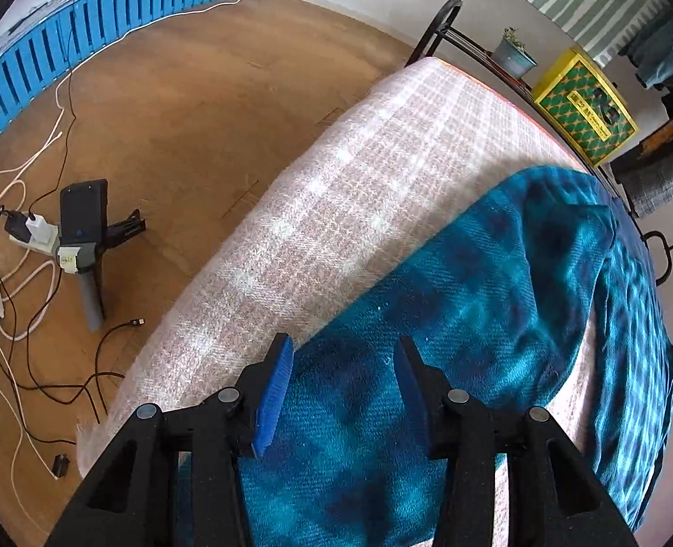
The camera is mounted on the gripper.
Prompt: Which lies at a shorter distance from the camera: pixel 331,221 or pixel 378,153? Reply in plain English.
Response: Looking at pixel 331,221 and pixel 378,153, the camera sits closer to pixel 331,221.

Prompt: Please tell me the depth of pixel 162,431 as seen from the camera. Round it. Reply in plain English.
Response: Measured from the camera, pixel 162,431 is 6 centimeters away.

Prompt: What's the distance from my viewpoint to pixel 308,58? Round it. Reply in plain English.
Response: The camera is separated from pixel 308,58 by 71 centimeters.

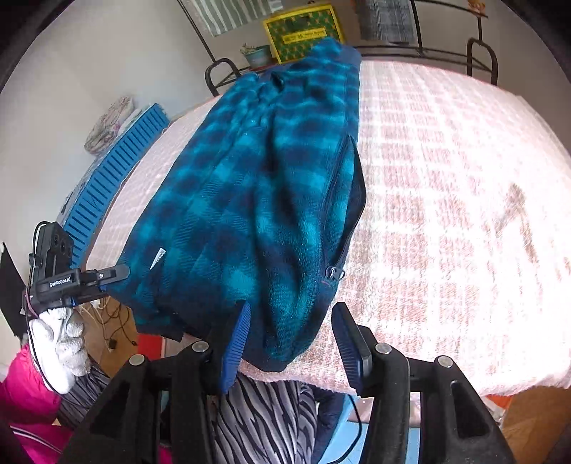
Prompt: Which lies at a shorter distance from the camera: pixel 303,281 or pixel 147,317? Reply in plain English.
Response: Looking at pixel 303,281 and pixel 147,317, the camera sits closer to pixel 303,281.

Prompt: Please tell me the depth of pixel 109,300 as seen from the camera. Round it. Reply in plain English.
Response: Measured from the camera, pixel 109,300 is 73 centimeters away.

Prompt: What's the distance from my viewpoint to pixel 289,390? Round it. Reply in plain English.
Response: The camera is separated from pixel 289,390 by 29 centimeters.

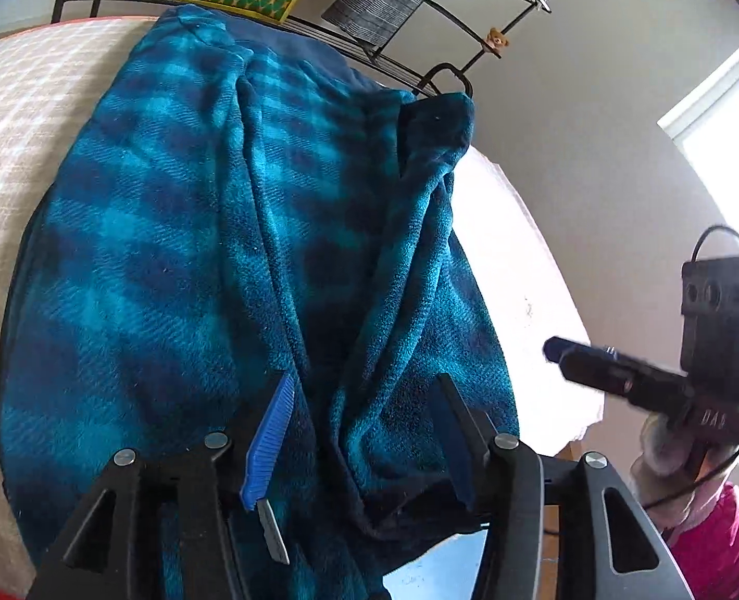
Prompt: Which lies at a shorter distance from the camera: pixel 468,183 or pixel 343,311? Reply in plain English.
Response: Looking at pixel 468,183 and pixel 343,311, the camera sits closer to pixel 343,311.

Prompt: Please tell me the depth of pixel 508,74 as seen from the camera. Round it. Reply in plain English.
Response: Measured from the camera, pixel 508,74 is 121 centimeters away.

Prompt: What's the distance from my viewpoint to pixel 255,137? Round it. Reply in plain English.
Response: The camera is separated from pixel 255,137 by 19 centimeters.

